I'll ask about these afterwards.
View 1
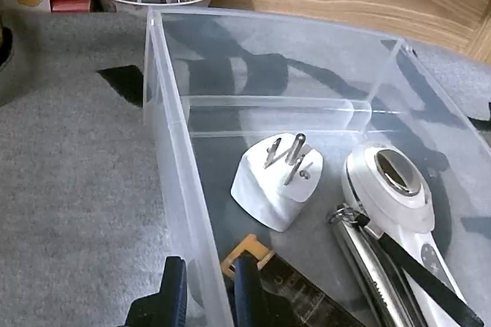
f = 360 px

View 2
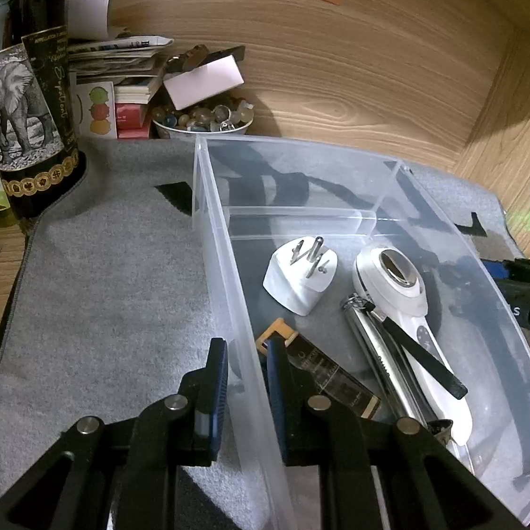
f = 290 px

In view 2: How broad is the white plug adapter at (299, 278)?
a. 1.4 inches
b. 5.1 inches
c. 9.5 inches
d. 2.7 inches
a.
